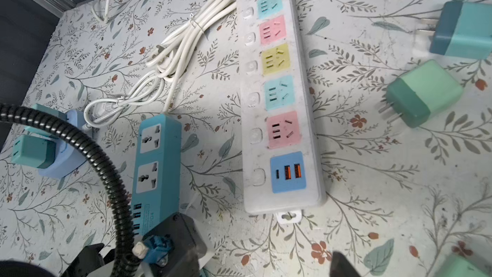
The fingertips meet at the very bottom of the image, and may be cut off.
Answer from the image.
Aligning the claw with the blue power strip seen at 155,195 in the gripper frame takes 5.0 inches to the left and 4.2 inches down.
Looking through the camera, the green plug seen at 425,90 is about 8.1 inches away.
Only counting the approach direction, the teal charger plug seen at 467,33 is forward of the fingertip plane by 6.2 inches.
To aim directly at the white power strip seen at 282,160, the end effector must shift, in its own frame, down.
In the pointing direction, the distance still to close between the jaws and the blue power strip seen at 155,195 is 6.3 inches.
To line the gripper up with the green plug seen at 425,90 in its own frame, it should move 5.6 inches to the right and 0.9 inches up.
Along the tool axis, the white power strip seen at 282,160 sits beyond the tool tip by 5.3 inches.
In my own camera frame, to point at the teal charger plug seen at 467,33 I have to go up.
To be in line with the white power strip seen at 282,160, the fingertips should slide 0.8 inches to the right.
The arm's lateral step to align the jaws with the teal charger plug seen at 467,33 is 7.1 inches to the right.
